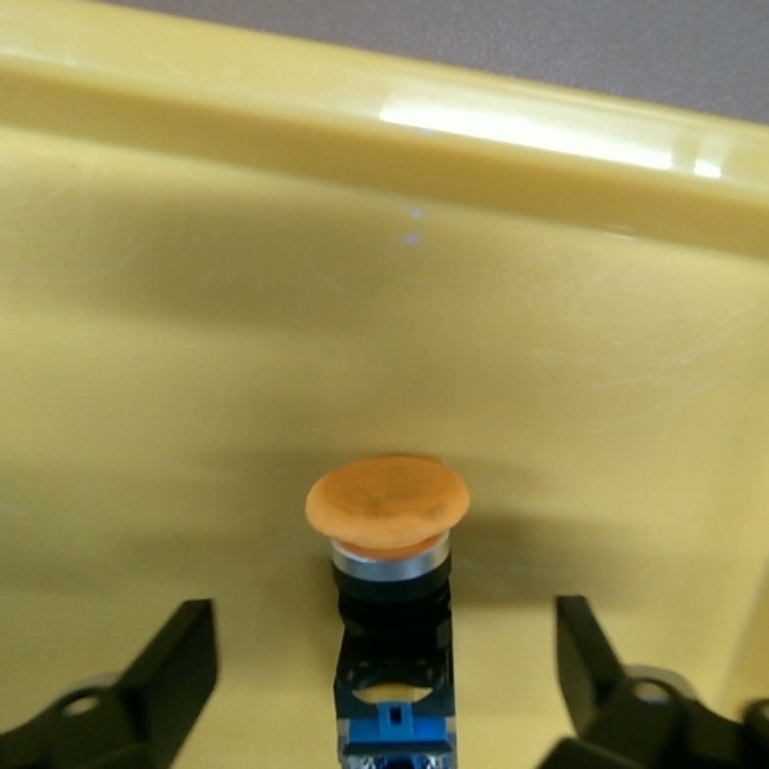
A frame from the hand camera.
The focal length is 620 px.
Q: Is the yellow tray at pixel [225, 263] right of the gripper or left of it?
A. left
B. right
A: A
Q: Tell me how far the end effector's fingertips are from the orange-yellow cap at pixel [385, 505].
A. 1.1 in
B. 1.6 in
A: B
